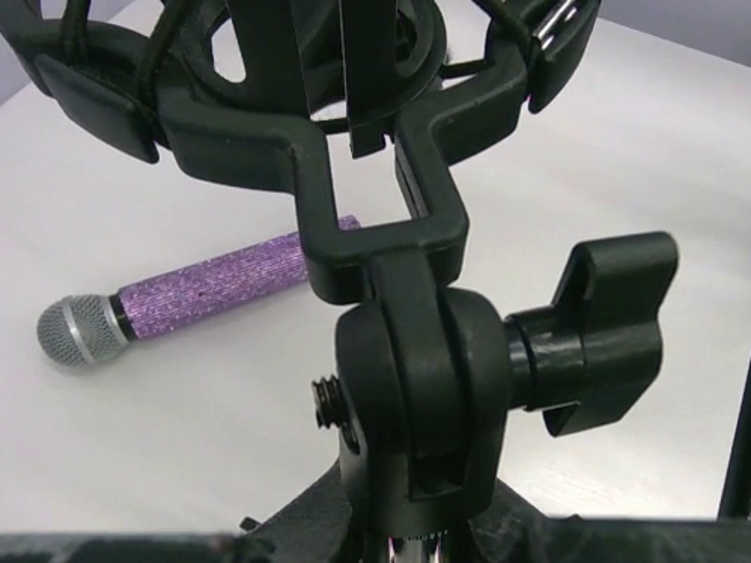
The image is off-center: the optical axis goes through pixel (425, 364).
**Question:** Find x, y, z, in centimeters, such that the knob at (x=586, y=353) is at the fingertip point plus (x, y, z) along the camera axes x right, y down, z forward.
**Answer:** (2.4, -2.0, -7.4)

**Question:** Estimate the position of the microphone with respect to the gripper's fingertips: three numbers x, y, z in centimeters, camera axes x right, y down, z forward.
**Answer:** (-22.3, -4.1, 24.1)

